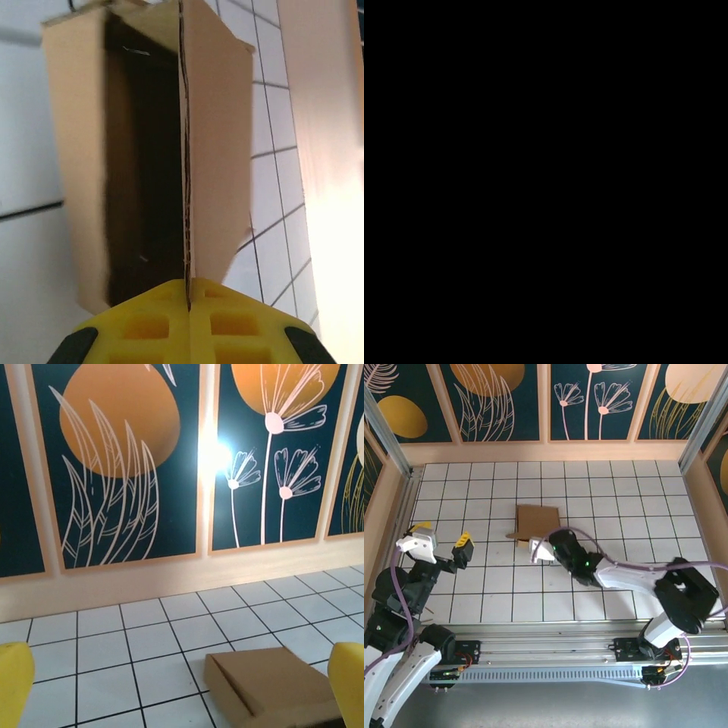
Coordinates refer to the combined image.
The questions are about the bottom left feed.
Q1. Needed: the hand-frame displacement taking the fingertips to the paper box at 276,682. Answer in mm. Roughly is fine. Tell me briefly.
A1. 145 mm right, 300 mm down and 236 mm forward.

